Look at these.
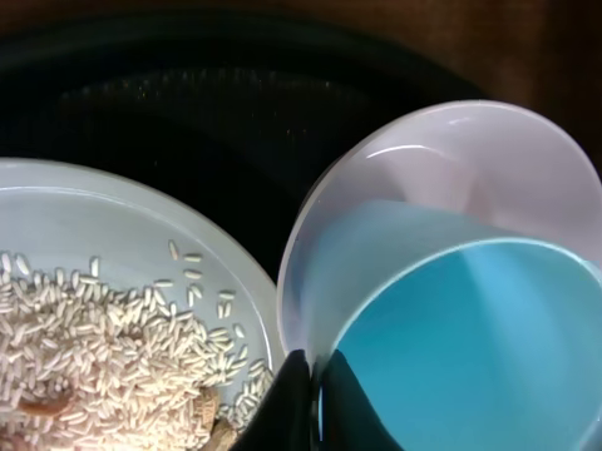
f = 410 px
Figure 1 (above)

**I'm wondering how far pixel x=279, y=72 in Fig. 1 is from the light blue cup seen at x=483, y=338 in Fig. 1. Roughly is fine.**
~12 centimetres

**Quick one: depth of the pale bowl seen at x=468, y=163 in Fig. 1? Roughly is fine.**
It's roughly 16 centimetres from the lens.

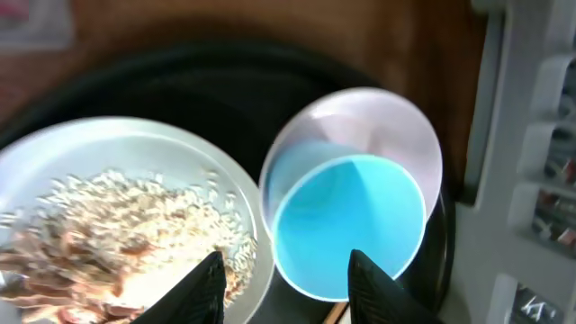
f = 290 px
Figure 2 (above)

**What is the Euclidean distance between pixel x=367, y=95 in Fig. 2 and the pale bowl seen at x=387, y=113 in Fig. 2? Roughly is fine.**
The distance is about 2 centimetres.

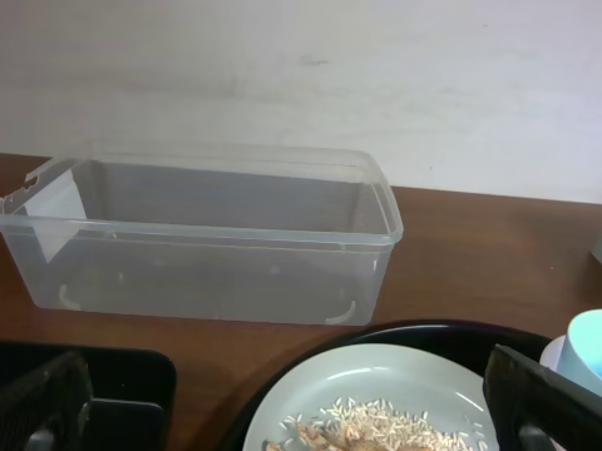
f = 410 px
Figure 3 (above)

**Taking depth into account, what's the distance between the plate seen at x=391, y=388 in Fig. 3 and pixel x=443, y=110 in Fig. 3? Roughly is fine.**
roughly 41 centimetres

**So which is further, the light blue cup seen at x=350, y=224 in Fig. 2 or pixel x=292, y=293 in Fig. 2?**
My answer is pixel x=292, y=293 in Fig. 2.

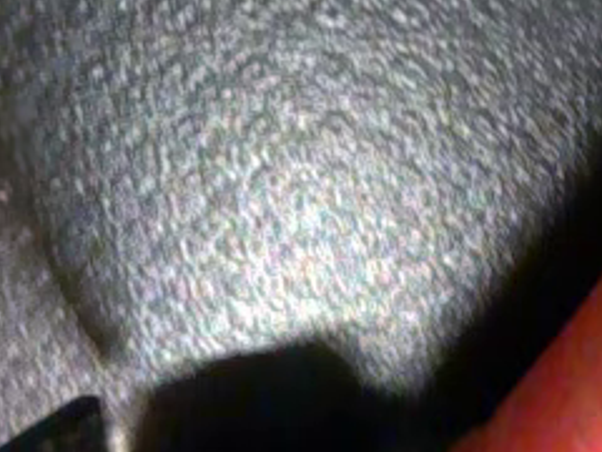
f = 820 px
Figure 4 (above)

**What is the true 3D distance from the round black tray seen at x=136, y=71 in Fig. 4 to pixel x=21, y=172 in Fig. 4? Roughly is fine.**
I'd say 2 centimetres.

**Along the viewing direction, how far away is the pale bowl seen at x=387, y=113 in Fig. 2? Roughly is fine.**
Estimated at 18 centimetres.

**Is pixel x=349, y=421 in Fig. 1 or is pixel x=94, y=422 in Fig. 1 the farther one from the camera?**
Pixel x=94, y=422 in Fig. 1 sits farther back.

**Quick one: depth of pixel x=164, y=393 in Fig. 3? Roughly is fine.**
Close to 27 centimetres.

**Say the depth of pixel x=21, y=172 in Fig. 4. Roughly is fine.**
Roughly 8 centimetres.

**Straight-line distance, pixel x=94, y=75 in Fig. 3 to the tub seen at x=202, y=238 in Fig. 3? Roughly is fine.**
I'd say 43 centimetres.

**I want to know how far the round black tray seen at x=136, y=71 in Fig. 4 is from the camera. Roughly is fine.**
Roughly 8 centimetres.

